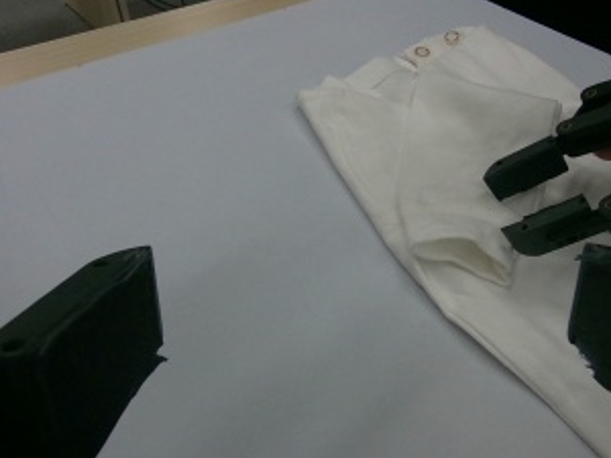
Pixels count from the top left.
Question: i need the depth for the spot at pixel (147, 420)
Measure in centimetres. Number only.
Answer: 18

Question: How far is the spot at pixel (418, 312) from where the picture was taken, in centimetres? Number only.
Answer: 22

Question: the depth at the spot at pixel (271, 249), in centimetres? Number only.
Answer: 24

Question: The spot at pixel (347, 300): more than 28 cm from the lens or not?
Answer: No

